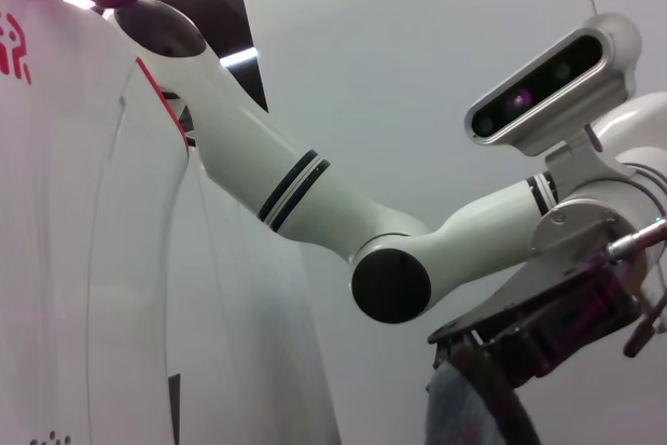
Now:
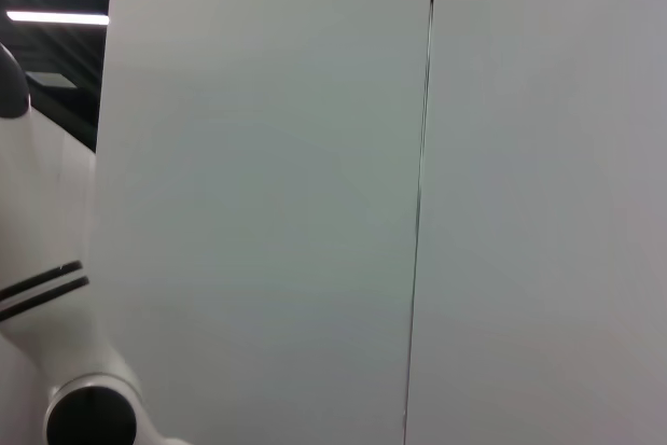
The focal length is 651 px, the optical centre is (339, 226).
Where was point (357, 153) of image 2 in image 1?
[520, 20]
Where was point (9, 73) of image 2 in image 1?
[185, 23]
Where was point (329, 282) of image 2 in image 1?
[532, 161]
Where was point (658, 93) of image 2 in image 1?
out of view
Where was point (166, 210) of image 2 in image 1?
[350, 146]
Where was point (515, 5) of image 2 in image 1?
out of view
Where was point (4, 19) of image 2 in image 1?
hidden
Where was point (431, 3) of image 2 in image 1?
out of view
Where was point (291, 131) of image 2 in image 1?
[445, 26]
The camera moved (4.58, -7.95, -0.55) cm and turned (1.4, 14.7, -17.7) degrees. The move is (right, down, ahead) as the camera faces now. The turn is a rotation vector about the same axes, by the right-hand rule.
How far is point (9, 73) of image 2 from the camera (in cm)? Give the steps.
In image 1: (185, 23)
Lens distortion: small
Corrected for the turn = (185, 23) rotated by (-1.4, -14.7, 17.7) degrees = (74, -43)
Shift in y = -43 - 73 = -116 px
Pixels from centre = -43 - 226 = -269 px
Depth = (focal length * move down - pixels from centre * move ahead) / shift = (651 * (-7.95) - (-269) * (-0.55)) / (-116) = (-5175.45 - 147.95) / (-116) = -5323.4 / (-116) = 45.9 cm
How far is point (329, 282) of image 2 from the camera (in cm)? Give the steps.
In image 1: (532, 161)
Lens distortion: small
Corrected for the turn = (532, 161) rotated by (-1.4, -14.7, 17.7) degrees = (370, 213)
Shift in y = 213 - 282 = -69 px
Pixels from centre = 213 - 226 = -13 px
Depth = (focal length * move down - pixels from centre * move ahead) / shift = (651 * (-7.95) - (-13) * (-0.55)) / (-69) = (-5175.45 - 7.15) / (-69) = -5182.6 / (-69) = 75.1 cm
